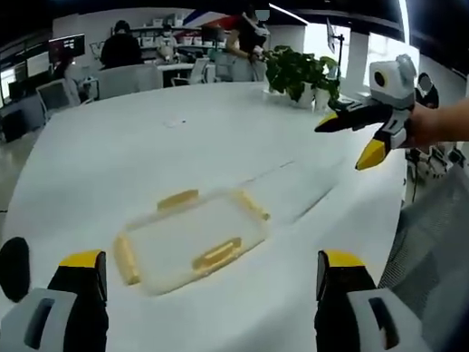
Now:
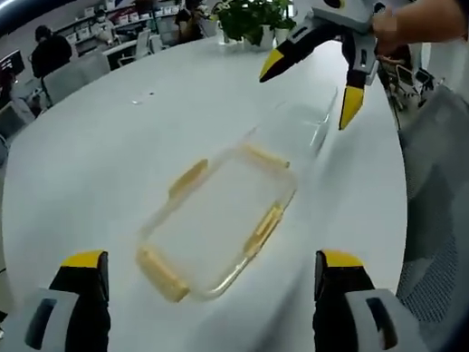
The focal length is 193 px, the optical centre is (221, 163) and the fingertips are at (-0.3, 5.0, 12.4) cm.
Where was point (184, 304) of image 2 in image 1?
[133, 289]
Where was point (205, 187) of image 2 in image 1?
[191, 213]
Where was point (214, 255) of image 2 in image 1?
[171, 263]
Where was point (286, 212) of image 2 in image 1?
[246, 254]
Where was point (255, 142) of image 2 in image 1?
[249, 190]
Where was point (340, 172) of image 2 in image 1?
[313, 239]
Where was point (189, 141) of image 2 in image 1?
[196, 171]
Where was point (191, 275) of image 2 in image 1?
[147, 271]
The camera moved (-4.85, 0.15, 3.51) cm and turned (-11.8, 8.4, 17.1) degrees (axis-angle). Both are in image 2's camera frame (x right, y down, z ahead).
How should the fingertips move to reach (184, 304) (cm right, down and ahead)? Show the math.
Match in image 1: (133, 289)
Lens distortion: too large to triangulate
Depth by eye: about 13.6 cm
Right of the camera: about -3.3 cm
Down from the camera: about 12.6 cm
Offset = (right, down, depth) - fingertips = (-3.3, 12.6, 13.6) - (-0.3, 5.0, 12.4) = (-3.0, 7.6, 1.2) cm
Between the fingers? no
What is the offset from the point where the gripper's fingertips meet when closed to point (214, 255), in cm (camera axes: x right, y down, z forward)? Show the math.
Match in image 1: (171, 263)
Lens distortion: noticeable, but triangulation still works here
Corrected for the turn = (171, 263) rotated by (11.8, -8.4, -17.1) degrees = (171, 233)
Parallax in x = 171 - 214 = -43 px
Pixels from centre = 171 - 221 = -50 px
Depth = (focal length * move right - pixels from centre * move ahead) / parallax = (193 * (-4.85) - (-50) * 3.51) / (-43) = (-936.05 - (-175.5)) / (-43) = -760.55 / (-43) = 17.7 cm
Right of the camera: about -0.7 cm
Down from the camera: about 9.1 cm
Offset = (right, down, depth) - fingertips = (-0.7, 9.1, 17.7) - (-0.3, 5.0, 12.4) = (-0.4, 4.1, 5.3) cm
Between the fingers? no
